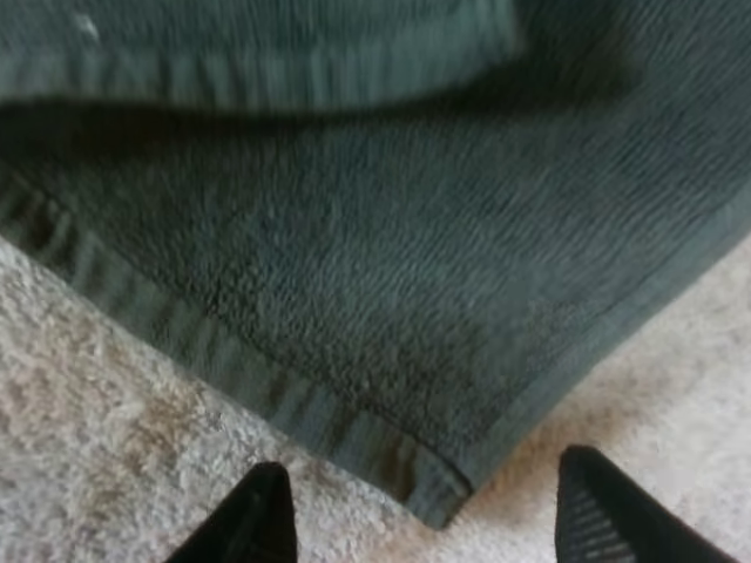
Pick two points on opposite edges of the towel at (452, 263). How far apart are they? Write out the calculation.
Real size ≈ 14.8 cm
Opposite edges: (41, 263), (712, 263)
Apparent size = 712 - 41 = 671 px
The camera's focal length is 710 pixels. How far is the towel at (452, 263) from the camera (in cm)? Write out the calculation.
Distance from the camera = focal length × real size / apparent size = 710 × 14.8 / 671 = 15.7 cm
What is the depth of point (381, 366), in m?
0.161
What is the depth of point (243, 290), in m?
0.157
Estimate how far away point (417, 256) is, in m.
0.159
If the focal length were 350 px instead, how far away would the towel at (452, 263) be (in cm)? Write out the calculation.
Distance from the camera = focal length × real size / apparent size = 350 × 14.8 / 671 = 7.7 cm
